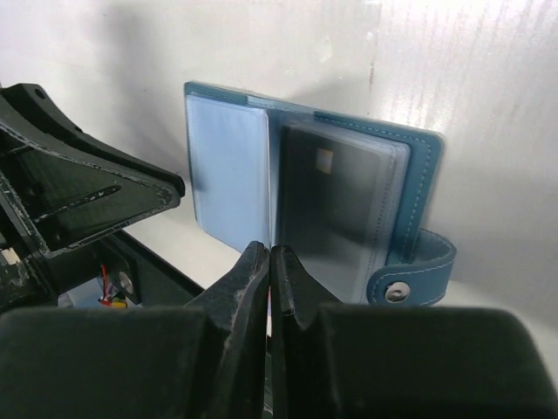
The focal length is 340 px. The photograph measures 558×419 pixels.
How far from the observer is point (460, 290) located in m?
0.144

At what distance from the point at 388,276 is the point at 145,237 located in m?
0.284

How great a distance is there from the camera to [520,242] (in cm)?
12.3

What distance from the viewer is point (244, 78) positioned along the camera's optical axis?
0.599 ft

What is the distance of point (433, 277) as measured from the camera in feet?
0.402

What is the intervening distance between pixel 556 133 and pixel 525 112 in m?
0.011

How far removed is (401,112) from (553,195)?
0.059 meters

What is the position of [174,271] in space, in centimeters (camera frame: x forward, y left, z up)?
(33.3, 9.9, -6.2)

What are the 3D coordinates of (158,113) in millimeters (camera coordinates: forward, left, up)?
(250, 87, 68)

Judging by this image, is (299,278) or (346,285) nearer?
(299,278)

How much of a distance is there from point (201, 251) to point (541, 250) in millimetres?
221

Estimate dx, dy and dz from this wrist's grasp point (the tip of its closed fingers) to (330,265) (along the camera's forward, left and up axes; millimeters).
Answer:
(30, -31, -12)

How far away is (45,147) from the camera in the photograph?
0.612 ft

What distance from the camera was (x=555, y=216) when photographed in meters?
0.113

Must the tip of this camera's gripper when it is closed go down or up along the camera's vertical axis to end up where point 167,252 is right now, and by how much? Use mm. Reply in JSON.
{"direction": "down", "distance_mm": 24}

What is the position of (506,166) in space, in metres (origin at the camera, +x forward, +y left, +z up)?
(0.118, -0.080, 0.014)

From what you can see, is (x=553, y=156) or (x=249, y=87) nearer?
(x=553, y=156)

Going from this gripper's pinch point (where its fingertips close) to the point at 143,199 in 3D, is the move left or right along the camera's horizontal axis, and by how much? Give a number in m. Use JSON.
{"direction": "left", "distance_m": 0.081}

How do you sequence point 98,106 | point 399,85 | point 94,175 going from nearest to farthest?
point 399,85 < point 94,175 < point 98,106

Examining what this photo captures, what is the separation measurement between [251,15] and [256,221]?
0.108m

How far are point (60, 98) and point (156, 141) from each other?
0.183 metres

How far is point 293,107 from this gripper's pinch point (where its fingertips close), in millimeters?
70

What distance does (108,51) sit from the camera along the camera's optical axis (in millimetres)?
265

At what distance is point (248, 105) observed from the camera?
183 mm

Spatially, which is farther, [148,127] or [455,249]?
[148,127]

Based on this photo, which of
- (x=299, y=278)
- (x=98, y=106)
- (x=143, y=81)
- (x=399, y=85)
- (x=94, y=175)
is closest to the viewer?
(x=299, y=278)

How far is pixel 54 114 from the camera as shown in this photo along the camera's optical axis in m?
0.219
